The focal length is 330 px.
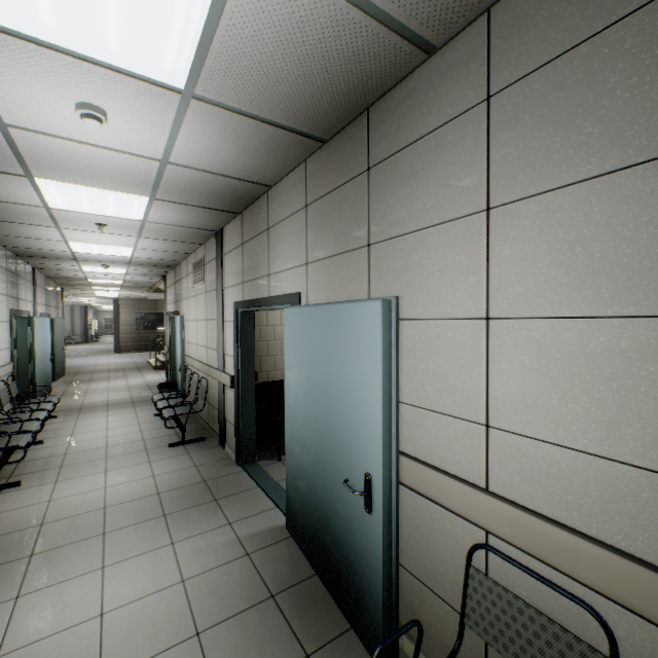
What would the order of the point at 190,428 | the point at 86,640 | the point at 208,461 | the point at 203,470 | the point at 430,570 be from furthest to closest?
the point at 190,428
the point at 208,461
the point at 203,470
the point at 86,640
the point at 430,570

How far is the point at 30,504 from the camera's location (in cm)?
351

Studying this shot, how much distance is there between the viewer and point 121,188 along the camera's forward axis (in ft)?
11.0

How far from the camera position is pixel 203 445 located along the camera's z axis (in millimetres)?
5113

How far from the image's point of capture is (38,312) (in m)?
8.74

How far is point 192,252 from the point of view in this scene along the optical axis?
259 inches

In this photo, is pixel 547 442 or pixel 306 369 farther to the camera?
pixel 306 369

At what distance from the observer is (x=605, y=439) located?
114 centimetres

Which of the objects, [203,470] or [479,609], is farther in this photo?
[203,470]

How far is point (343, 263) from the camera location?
238cm

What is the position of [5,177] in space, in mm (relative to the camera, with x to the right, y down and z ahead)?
(-3008, -1411, 3061)

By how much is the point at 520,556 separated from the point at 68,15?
3042mm

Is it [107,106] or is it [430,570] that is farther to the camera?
[107,106]

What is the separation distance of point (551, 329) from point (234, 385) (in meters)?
3.90

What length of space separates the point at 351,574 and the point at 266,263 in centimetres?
280

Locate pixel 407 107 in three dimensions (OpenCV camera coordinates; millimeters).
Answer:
(441, -1244, 1847)

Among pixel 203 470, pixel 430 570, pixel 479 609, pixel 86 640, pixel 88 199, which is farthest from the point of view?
pixel 203 470

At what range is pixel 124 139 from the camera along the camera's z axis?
2.43m

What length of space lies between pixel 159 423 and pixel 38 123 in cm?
527

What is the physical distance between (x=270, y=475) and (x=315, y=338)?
2.53 meters

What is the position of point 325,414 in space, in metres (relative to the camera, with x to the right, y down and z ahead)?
(-0.03, 0.60, 2.30)

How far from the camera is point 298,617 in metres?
2.16

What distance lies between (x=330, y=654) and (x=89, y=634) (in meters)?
1.50
